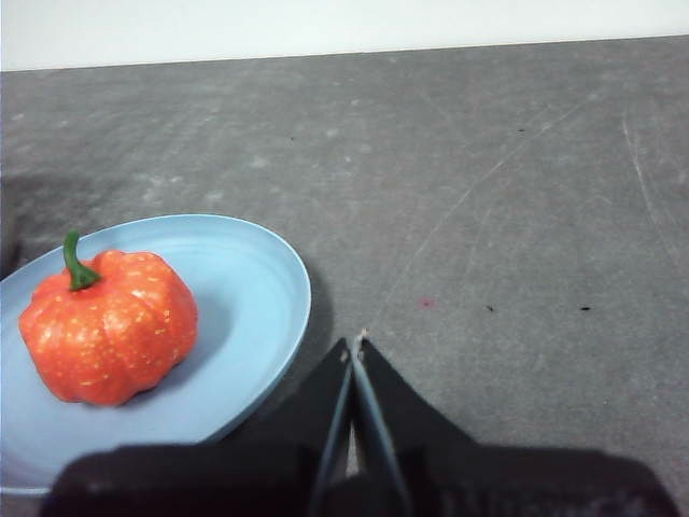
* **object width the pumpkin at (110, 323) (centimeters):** 8
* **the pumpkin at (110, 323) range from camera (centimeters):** 23
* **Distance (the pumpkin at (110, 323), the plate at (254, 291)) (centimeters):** 10
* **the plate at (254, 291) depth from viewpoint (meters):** 0.31
